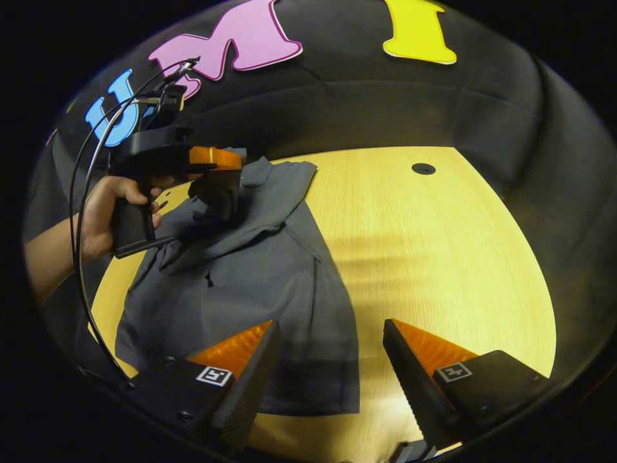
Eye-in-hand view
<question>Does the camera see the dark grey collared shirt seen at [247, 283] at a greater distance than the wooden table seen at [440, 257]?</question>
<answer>Yes</answer>
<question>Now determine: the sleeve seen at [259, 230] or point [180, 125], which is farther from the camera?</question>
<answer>point [180, 125]</answer>
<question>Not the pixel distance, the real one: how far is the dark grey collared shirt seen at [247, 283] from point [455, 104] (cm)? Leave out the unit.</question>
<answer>61.1</answer>
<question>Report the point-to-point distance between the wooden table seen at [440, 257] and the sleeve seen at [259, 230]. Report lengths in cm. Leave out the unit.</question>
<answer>27.8</answer>
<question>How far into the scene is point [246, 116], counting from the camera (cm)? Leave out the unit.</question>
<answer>41.9</answer>
